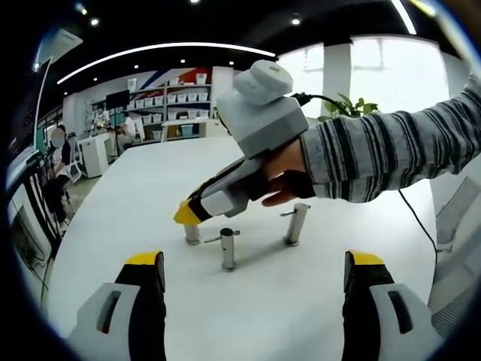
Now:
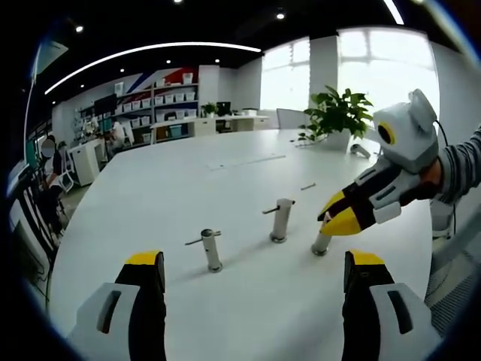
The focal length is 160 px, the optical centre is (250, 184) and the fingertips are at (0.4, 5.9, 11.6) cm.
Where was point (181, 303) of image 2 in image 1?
[189, 300]
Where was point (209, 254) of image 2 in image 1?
[225, 253]
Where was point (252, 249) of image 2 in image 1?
[267, 250]
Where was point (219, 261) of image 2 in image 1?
[233, 261]
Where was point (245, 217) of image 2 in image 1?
[262, 219]
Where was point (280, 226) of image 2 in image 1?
[295, 230]
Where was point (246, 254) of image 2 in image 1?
[261, 255]
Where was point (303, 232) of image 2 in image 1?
[317, 237]
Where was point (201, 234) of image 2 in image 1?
[221, 233]
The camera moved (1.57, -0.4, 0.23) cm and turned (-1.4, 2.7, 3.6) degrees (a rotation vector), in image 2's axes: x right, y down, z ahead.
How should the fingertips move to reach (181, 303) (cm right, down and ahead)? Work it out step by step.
Same point in image 1: (189, 300)
Lens distortion: too large to triangulate
Estimated depth ~ 12.6 cm
Right of the camera ~ -7.5 cm
Down from the camera ~ 13.0 cm
Offset = (right, down, depth) - fingertips = (-7.5, 13.0, 12.6) - (0.4, 5.9, 11.6) = (-7.9, 7.1, 1.0) cm
Between the fingers? no
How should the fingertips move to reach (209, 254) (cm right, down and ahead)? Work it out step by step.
Same point in image 1: (225, 253)
Lens distortion: too large to triangulate
Estimated depth ~ 15.7 cm
Right of the camera ~ -4.4 cm
Down from the camera ~ 7.6 cm
Offset = (right, down, depth) - fingertips = (-4.4, 7.6, 15.7) - (0.4, 5.9, 11.6) = (-4.8, 1.7, 4.1) cm
Between the fingers? no
